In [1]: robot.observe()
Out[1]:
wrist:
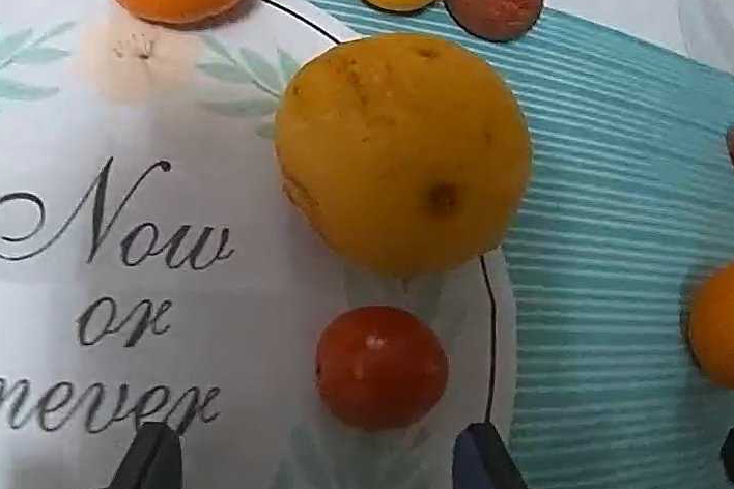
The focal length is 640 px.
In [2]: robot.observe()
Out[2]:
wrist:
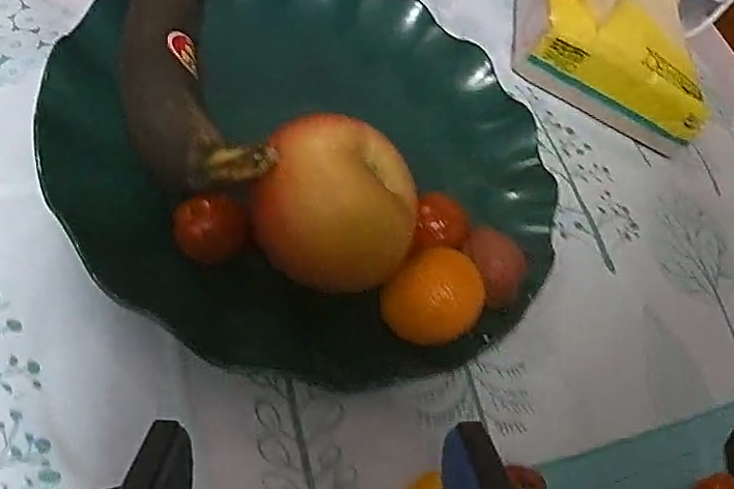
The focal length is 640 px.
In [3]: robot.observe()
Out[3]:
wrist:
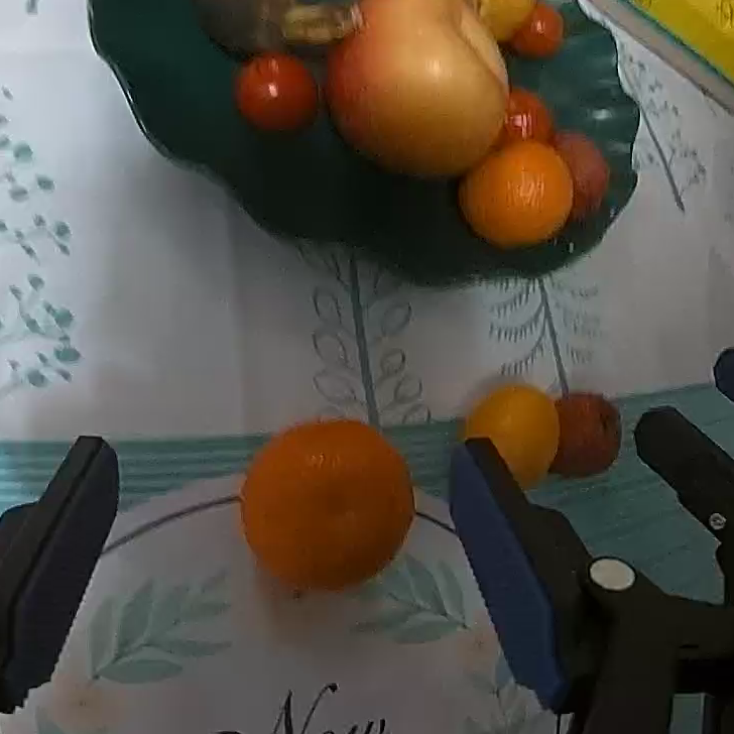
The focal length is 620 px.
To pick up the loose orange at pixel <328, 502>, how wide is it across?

4.5 cm

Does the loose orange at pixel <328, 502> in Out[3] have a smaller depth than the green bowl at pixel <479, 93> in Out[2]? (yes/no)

yes

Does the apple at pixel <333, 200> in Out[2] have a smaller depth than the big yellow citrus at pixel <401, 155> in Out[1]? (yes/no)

no

